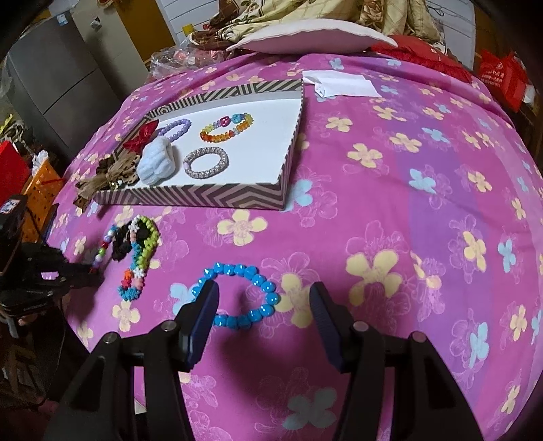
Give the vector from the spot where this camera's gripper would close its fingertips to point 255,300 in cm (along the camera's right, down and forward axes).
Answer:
(-0.6, 1.5, 2.3)

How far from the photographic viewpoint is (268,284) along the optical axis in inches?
6.08

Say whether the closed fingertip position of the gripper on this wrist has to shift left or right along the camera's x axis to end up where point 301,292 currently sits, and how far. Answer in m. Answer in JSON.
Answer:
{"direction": "right", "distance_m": 0.028}

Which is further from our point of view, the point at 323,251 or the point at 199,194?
the point at 199,194

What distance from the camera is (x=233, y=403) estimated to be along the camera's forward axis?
11.4 centimetres

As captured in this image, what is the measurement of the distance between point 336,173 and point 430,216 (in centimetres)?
10.4

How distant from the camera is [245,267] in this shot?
0.166 meters

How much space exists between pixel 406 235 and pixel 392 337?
10.9 cm

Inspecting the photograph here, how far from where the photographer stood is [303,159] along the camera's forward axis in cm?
21.1

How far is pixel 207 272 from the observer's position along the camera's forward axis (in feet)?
0.560

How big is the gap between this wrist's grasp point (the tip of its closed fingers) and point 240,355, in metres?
0.057

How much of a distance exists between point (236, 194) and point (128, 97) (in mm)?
884

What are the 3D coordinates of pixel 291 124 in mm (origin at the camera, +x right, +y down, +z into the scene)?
(38, -142, 247)

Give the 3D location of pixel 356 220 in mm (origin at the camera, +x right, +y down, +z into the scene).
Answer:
(81, -10, 164)

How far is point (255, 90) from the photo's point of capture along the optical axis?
0.286 metres

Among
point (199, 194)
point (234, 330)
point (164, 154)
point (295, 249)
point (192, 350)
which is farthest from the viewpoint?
point (164, 154)

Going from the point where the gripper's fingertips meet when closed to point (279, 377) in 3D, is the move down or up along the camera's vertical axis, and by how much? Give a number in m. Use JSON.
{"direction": "down", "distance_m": 0.065}

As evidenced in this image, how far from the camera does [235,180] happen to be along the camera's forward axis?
0.218 meters

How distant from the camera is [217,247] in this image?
184 mm

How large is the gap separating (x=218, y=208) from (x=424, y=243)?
198 mm

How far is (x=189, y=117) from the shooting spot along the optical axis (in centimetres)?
33.8

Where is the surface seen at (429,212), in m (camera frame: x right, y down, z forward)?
(0.158, -0.018, 0.148)

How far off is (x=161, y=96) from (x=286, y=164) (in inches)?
24.94

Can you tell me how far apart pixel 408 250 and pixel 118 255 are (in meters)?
0.299

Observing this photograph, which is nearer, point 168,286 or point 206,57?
point 168,286

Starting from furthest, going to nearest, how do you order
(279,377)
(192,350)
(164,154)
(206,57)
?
(206,57) > (164,154) > (279,377) > (192,350)

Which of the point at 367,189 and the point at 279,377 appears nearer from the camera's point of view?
the point at 279,377
